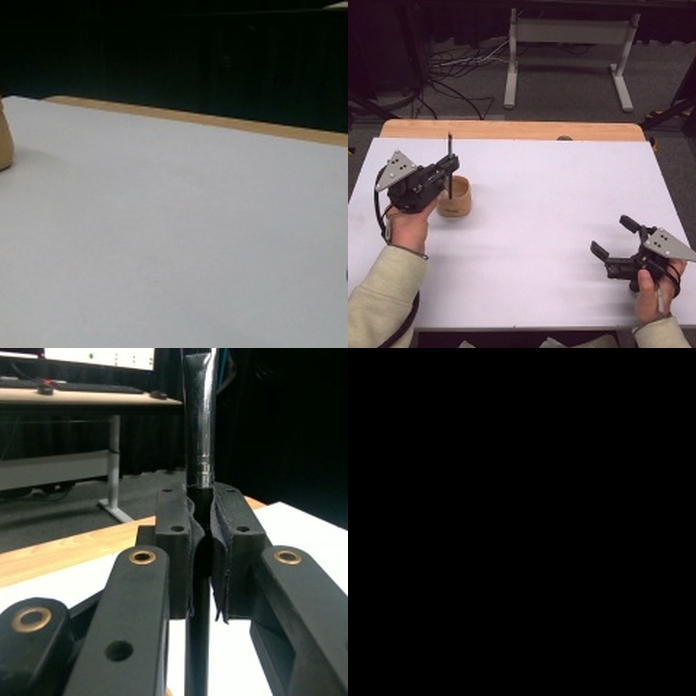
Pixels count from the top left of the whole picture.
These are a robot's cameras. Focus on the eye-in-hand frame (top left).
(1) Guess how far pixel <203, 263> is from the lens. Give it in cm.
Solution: 24.0 cm
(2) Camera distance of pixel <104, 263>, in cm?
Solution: 23.9 cm
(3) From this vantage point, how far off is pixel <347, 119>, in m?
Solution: 1.754 m
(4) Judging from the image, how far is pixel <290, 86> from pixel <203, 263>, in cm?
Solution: 160.9 cm
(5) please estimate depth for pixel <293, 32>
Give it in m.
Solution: 1.633 m
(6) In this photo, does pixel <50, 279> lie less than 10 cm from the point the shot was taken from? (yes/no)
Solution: No
